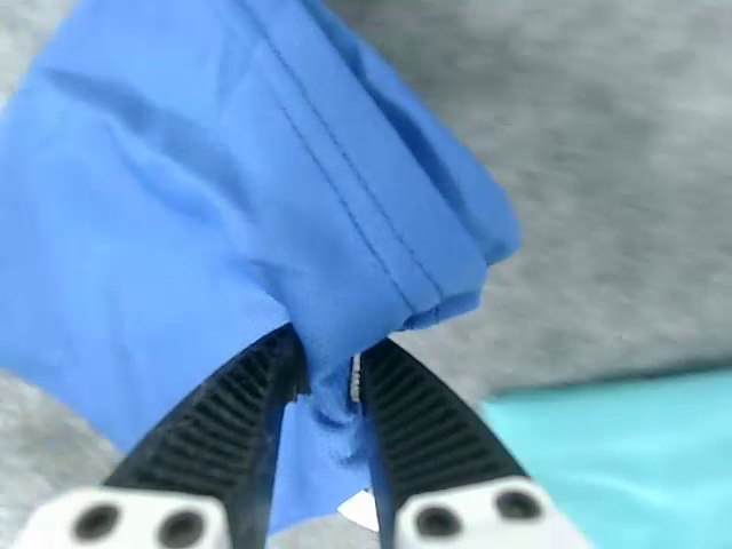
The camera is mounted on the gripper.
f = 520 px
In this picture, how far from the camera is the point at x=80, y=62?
Around 0.160 m.
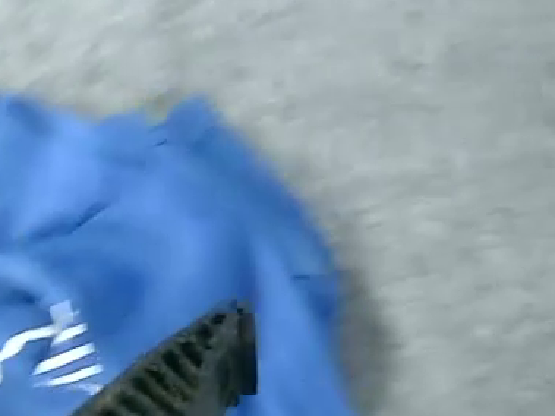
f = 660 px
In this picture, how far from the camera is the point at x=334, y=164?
Around 0.287 m.
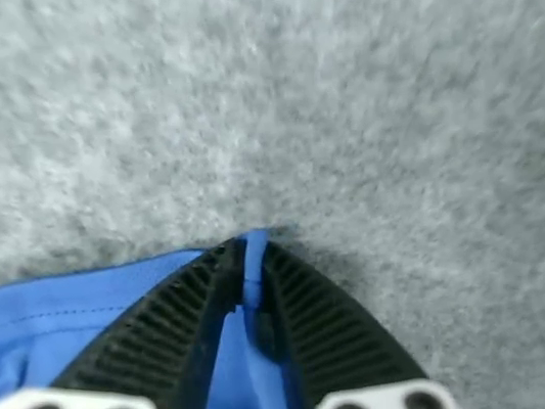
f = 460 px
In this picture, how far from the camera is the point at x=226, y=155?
Around 0.114 m.
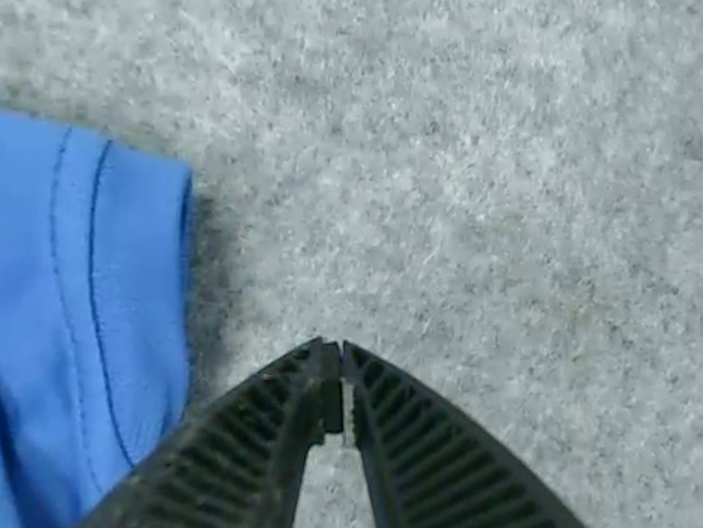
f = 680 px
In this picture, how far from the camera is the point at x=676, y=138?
Around 0.182 m.
